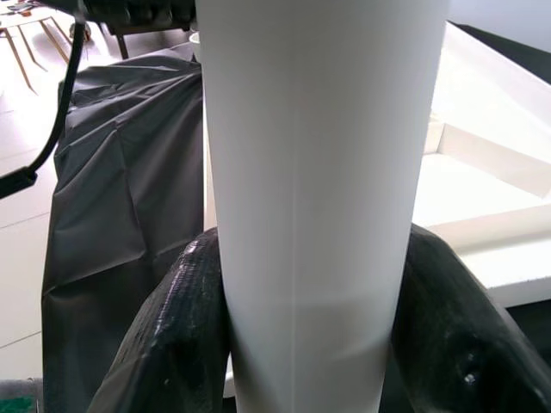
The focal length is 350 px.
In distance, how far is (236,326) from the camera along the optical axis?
67 millimetres

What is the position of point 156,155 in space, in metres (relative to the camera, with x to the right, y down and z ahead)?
(-0.139, -0.054, 0.405)

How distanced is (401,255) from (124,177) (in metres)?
0.369

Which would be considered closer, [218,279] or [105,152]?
[218,279]

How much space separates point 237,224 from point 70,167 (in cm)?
40.9

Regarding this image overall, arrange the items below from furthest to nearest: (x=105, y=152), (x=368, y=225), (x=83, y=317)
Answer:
(x=105, y=152) > (x=83, y=317) > (x=368, y=225)

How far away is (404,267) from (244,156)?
3.7 cm

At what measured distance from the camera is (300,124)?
5.2 cm

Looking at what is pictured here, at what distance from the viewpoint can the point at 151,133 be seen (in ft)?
1.417

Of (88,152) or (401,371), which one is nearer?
(401,371)

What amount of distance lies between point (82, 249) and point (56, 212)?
0.200ft

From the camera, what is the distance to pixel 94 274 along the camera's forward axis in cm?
29.7

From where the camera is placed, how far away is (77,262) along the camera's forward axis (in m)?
0.305

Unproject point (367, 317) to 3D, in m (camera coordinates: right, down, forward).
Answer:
(0.016, 0.020, 0.062)

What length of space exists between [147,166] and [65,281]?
0.150 m

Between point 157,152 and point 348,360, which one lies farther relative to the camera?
point 157,152

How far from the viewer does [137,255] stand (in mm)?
310

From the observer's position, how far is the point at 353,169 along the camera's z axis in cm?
5.3

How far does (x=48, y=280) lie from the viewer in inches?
11.59

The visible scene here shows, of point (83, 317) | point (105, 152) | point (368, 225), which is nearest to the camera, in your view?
point (368, 225)

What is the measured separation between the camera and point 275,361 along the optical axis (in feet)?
0.213

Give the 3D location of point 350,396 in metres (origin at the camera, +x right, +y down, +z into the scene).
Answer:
(0.015, 0.039, 0.069)
